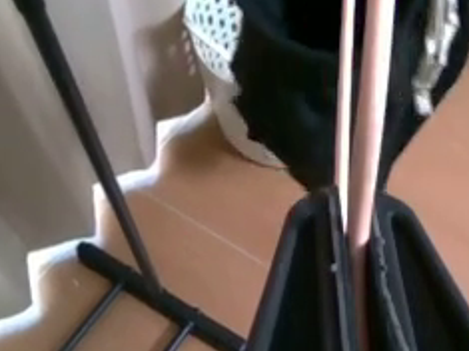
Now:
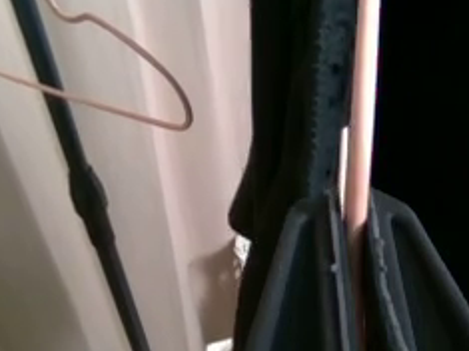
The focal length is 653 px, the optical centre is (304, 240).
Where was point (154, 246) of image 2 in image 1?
[91, 12]
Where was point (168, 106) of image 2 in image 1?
out of view
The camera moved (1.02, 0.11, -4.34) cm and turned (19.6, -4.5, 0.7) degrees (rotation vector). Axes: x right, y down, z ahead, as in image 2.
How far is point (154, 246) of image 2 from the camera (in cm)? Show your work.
Same point in image 1: (91, 12)
Lens distortion: small
With the camera's turn undone = (91, 12) rotated by (-19.6, 4.5, -0.7) degrees = (156, 248)
Shift in x = 156 - 154 = 2 px, too small to triangulate
Estimated depth: about 114.1 cm
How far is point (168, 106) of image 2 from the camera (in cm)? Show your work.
Same point in image 1: out of view, so can't triangulate
Estimated depth: about 104.9 cm
